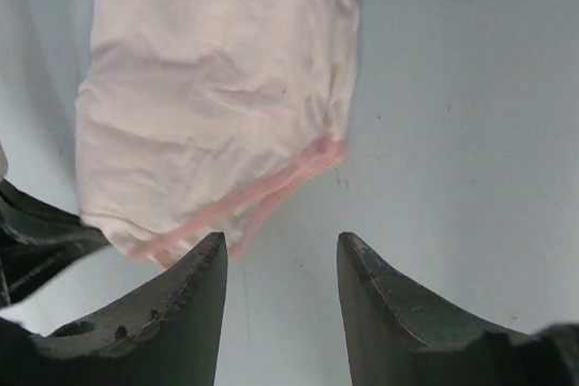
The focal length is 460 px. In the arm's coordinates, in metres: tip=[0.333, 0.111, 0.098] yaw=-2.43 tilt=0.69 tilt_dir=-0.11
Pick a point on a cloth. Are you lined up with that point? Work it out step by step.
Cloth: at (214, 94)
Where the gripper would land if lowered straight down: (372, 161)
Error right in the image ≈ -0.089 m
Error up in the image ≈ 0.022 m
Image right, in the arm's axes = (cos(yaw), sin(yaw)) = (cos(-2.43), sin(-2.43)) = (-0.757, -0.653)
Image up, in the arm's axes = (-sin(yaw), cos(yaw)) = (0.653, -0.757)
Move = error right × image right + error up × image up = -0.089 × (-0.757, -0.653) + 0.022 × (0.653, -0.757) = (0.082, 0.041) m
Target = tip + move = (0.333, 0.111) + (0.082, 0.041) = (0.415, 0.152) m
Length of the move = √(0.082² + 0.041²) = 0.092 m
Lined up (within 0.02 m)? 0.092 ≥ 0.02, so no
